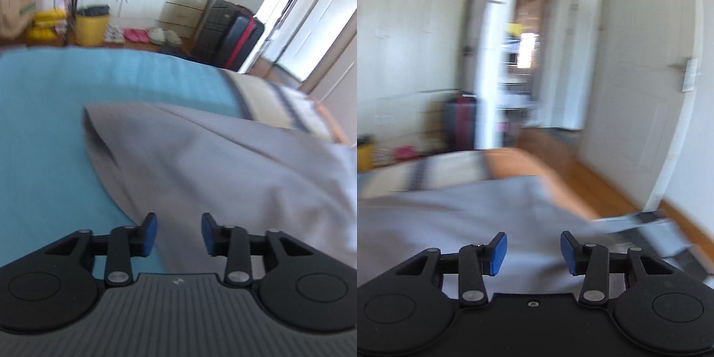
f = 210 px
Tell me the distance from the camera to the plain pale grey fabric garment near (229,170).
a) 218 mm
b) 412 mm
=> a
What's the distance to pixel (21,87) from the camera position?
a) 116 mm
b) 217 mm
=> b
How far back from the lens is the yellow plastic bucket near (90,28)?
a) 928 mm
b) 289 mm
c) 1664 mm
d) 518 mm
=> a
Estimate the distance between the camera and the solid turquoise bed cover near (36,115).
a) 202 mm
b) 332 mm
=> a
